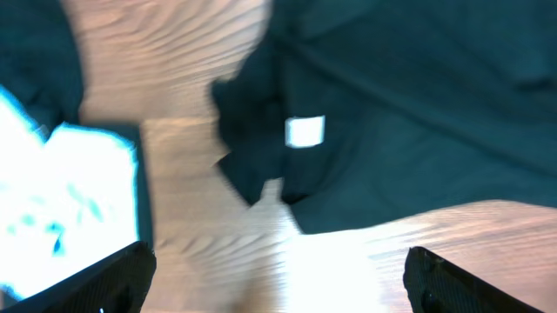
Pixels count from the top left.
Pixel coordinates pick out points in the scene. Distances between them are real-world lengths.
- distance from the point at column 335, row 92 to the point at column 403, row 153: 11 cm
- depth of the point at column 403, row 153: 32 cm
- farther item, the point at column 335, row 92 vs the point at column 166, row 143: the point at column 166, row 143
